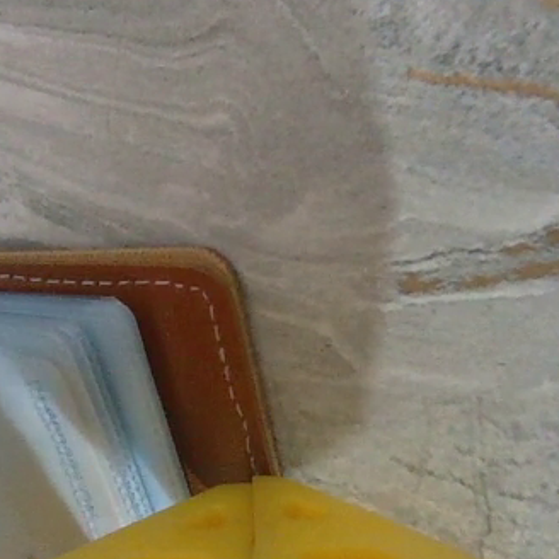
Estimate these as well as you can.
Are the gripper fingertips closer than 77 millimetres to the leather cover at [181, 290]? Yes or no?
Yes.

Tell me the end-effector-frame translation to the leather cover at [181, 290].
Left 9 millimetres, up 33 millimetres, forward 5 millimetres.

